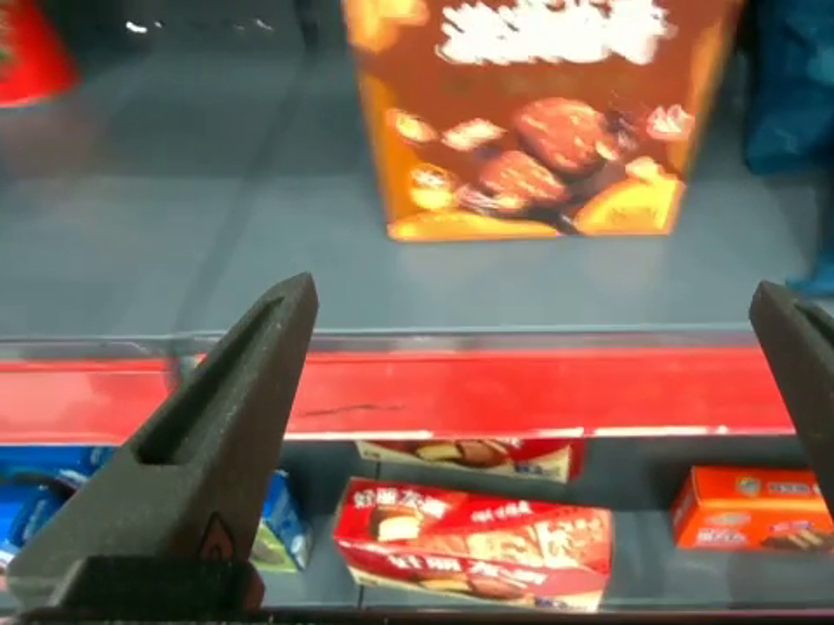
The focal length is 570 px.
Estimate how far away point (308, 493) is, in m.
0.617
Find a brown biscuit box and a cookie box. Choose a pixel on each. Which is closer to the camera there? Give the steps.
Brown biscuit box: pixel (537, 96), depth ≈ 21.2 cm
Cookie box: pixel (513, 552), depth ≈ 47.3 cm
Comparison: 21.2 < 47.3
Closer to the camera: brown biscuit box
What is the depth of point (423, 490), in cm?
50.5
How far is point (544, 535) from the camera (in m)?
0.478
